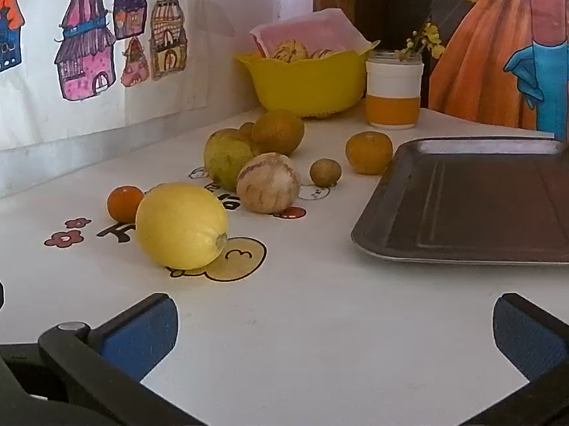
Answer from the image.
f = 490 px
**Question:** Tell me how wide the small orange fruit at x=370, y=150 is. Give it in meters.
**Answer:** That'd be about 0.048 m.

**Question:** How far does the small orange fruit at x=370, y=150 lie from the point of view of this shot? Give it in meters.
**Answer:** 0.485 m or so.

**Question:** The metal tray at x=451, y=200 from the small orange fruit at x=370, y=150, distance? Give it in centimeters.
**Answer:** Roughly 10.5 cm.

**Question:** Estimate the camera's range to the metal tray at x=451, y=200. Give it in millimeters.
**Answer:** The metal tray at x=451, y=200 sits about 417 mm away.

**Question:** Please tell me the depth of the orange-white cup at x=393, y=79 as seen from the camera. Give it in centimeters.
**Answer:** About 66.8 cm from the camera.

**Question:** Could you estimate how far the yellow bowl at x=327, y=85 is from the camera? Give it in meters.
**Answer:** I'd say 0.690 m.

